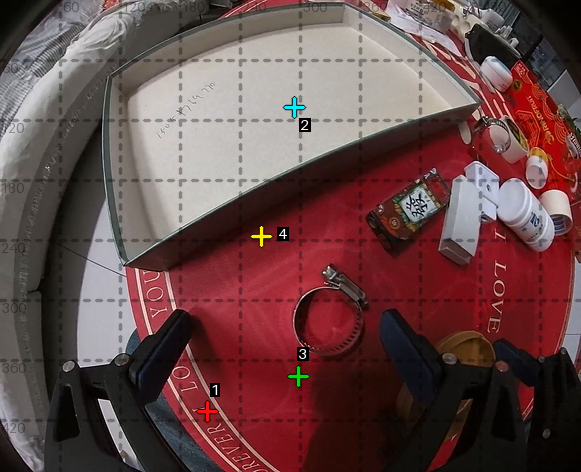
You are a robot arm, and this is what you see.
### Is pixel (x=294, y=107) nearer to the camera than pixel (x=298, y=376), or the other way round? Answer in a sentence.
Pixel (x=298, y=376) is closer to the camera.

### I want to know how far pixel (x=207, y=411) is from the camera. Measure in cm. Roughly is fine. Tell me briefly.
10 centimetres.

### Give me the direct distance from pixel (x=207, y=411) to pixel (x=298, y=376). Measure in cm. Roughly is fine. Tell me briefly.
6 centimetres

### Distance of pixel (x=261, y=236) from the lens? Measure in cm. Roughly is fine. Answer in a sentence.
Pixel (x=261, y=236) sits about 11 centimetres away.

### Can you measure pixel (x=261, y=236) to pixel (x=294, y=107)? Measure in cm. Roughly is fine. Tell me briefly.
About 9 centimetres apart.

